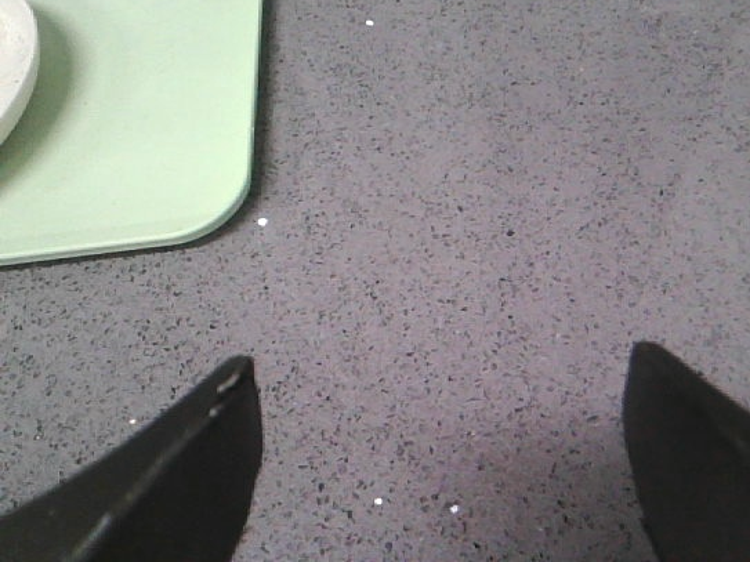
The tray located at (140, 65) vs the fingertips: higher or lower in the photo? higher
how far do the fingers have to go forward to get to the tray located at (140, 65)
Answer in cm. 29.6 cm
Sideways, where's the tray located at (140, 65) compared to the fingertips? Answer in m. 0.175 m left
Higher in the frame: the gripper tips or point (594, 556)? the gripper tips
